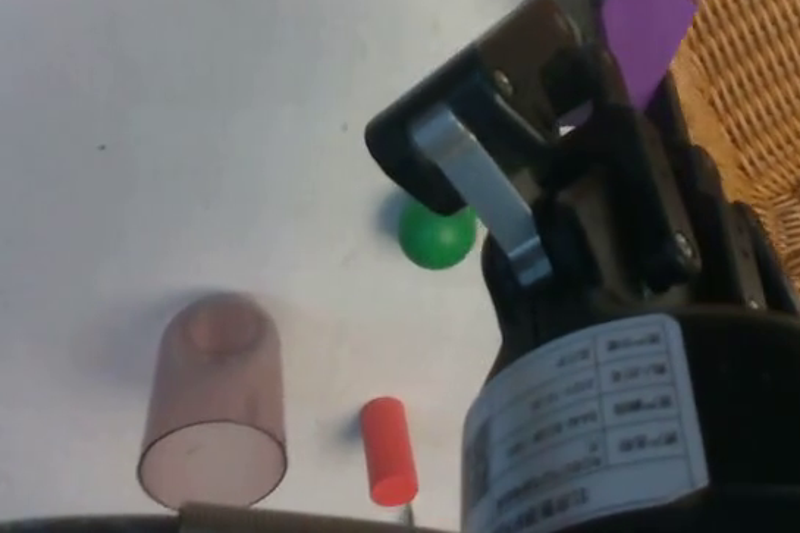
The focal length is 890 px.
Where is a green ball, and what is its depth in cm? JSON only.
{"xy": [435, 240], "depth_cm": 45.9}
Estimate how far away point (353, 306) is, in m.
0.522
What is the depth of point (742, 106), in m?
0.483
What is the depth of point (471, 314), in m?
0.544
